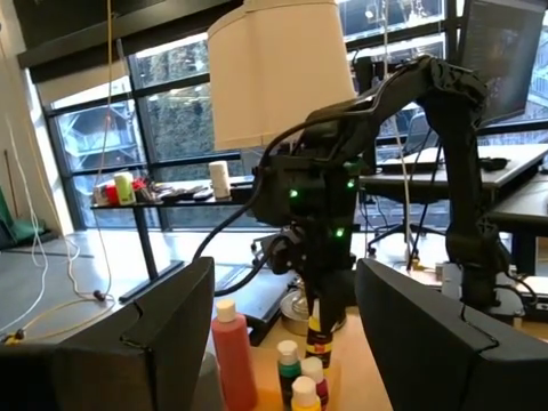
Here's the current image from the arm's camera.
Up or down in image to aim the gripper at the pink bottle @ column 230, row 321	down
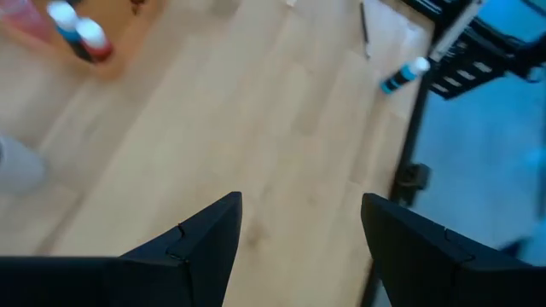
Up or down in image to aim the gripper at the white cap @ column 88, row 28	up
